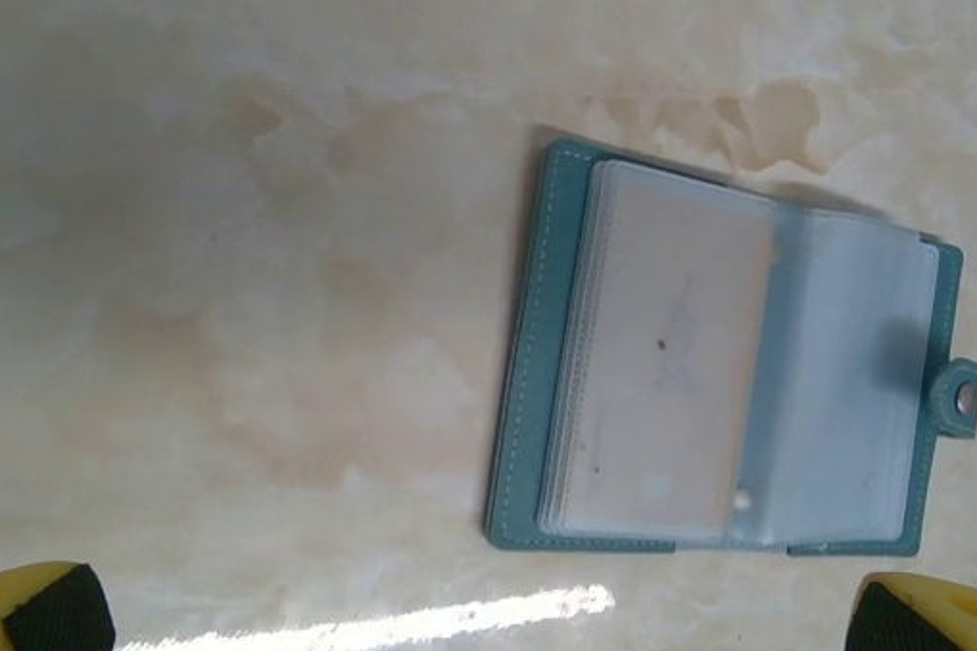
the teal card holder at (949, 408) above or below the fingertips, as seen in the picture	above
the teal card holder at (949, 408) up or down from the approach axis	down
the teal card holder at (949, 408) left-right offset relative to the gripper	right by 13.8 centimeters
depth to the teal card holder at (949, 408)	21.8 centimeters
